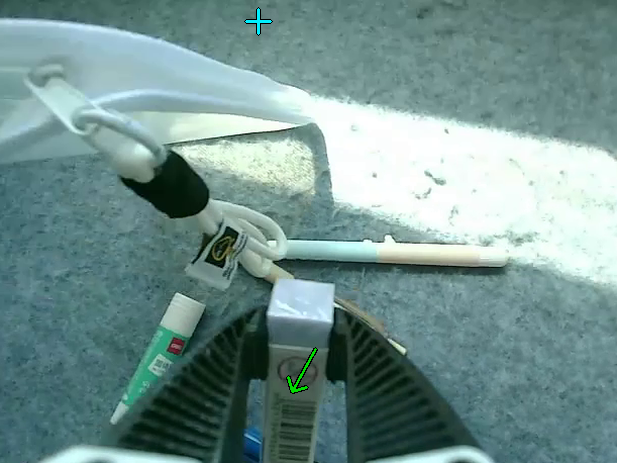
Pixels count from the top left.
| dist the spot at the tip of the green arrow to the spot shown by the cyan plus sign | 31.6 centimetres |
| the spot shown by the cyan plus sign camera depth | 35.9 centimetres |
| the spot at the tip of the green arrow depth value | 12.4 centimetres |
